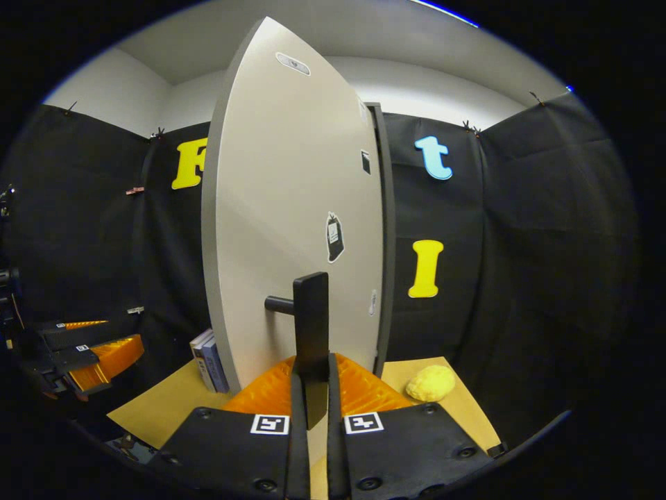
For this image, determine the depth of the spot at pixel 209,338.
Options: 56.7 cm | 13.4 cm | 6.5 cm | 27.6 cm
56.7 cm
Answer this for the image: the spot at pixel 252,140 closer to the camera than the spot at pixel 408,168?
Options: No | Yes
Yes
What's the depth to the spot at pixel 453,391?
Options: 219.9 cm | 446.0 cm | 108.5 cm | 53.5 cm
53.5 cm
Check whether the distance from the camera to the spot at pixel 398,306 is below 200 cm.
Options: No | Yes
Yes
For the spot at pixel 302,126 and the spot at pixel 253,123, whose distance to the camera is larger?
Options: the spot at pixel 302,126 | the spot at pixel 253,123
the spot at pixel 302,126
